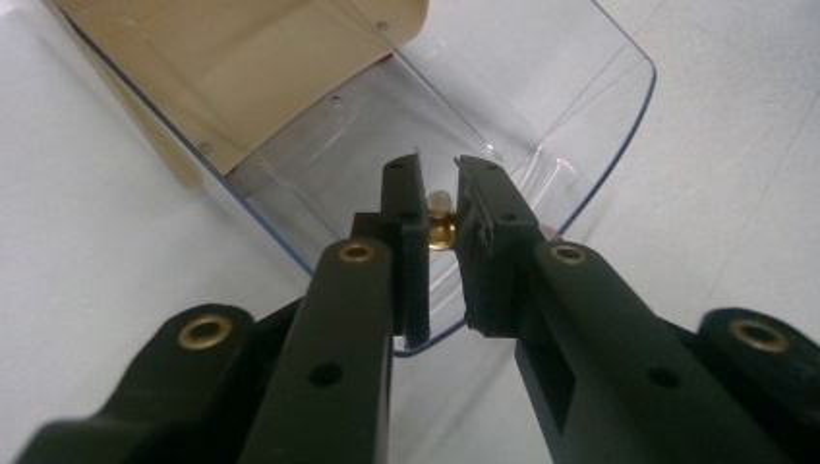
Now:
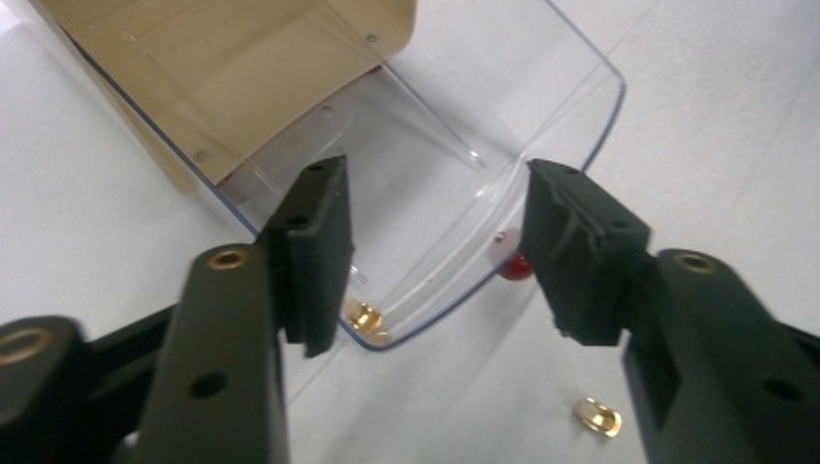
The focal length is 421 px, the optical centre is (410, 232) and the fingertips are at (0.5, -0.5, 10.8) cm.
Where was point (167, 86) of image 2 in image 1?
[168, 73]
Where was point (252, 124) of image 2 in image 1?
[258, 114]
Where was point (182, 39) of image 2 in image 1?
[184, 25]
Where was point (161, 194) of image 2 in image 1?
[163, 188]
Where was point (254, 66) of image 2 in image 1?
[259, 54]
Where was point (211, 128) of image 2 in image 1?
[215, 118]
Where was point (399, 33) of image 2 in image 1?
[411, 20]
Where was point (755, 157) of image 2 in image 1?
[779, 150]
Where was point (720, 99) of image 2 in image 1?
[743, 90]
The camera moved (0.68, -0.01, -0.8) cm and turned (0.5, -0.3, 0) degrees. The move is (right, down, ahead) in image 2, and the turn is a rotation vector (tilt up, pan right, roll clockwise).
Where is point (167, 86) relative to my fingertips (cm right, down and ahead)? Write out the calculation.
Match in image 1: (168, 73)
Lens distortion: small
Corrected for the turn = (168, 73) rotated by (-0.5, 0.3, 0) degrees = (172, 78)
Parallax in y = 78 - 86 = -8 px, too small to triangulate
Depth by eye ~ 17.4 cm
Right of the camera = (x - centre x) * depth / focal length = (167 - 410) * 17.4 / 421 = -10.0 cm
Down from the camera = (y - centre y) * depth / focal length = (86 - 232) * 17.4 / 421 = -6.0 cm
From the fingertips = (right, down, depth) - fingertips = (-10.0, -6.0, 17.4) - (0.5, -0.5, 10.8) = (-10.5, -5.5, 6.6) cm
Would the fingertips close on that exact spot? no
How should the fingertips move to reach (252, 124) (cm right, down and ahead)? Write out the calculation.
Match in image 1: (258, 114)
Lens distortion: small
Corrected for the turn = (258, 114) rotated by (-0.5, 0.3, 0) degrees = (261, 118)
Parallax in x = 261 - 252 = 9 px, too small to triangulate
Depth by eye ~ 17.0 cm
Right of the camera = (x - centre x) * depth / focal length = (252 - 410) * 17.0 / 421 = -6.4 cm
Down from the camera = (y - centre y) * depth / focal length = (124 - 232) * 17.0 / 421 = -4.4 cm
From the fingertips = (right, down, depth) - fingertips = (-6.4, -4.4, 17.0) - (0.5, -0.5, 10.8) = (-6.9, -3.9, 6.2) cm
Would the fingertips close on that exact spot? no
